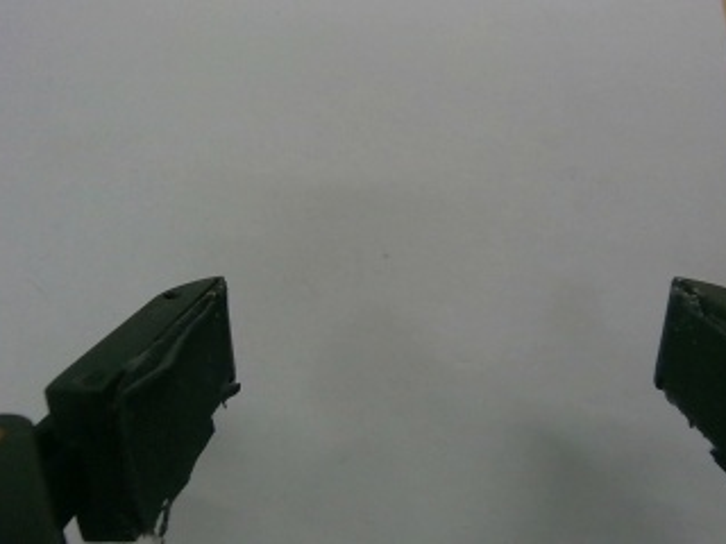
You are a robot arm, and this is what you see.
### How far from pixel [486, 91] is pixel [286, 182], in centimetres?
8.8 centimetres

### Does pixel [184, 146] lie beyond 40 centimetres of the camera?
nope

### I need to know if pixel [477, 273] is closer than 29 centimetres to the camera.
yep

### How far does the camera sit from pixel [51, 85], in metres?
0.191 metres

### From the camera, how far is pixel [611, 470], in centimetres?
11.5 centimetres

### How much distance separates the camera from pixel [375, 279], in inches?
5.7 inches

